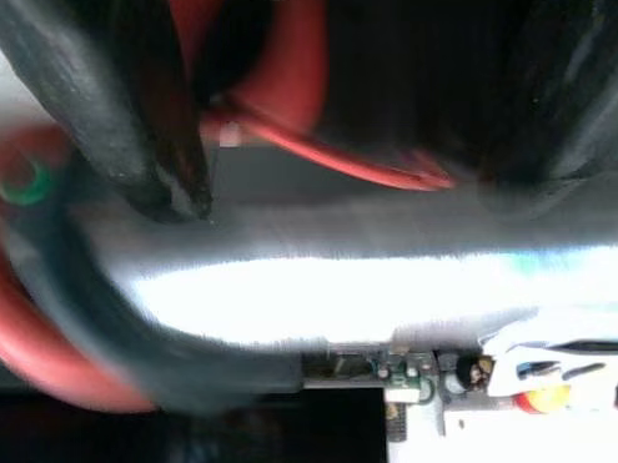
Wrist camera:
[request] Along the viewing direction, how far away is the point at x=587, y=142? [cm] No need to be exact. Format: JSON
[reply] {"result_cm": 7}
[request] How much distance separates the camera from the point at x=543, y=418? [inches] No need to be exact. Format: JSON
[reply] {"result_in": 41}
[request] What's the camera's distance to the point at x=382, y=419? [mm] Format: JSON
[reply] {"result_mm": 948}
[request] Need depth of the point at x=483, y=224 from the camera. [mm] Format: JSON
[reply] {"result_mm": 79}
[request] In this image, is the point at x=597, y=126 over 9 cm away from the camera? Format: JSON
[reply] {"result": false}
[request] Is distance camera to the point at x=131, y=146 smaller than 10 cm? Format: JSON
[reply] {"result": true}
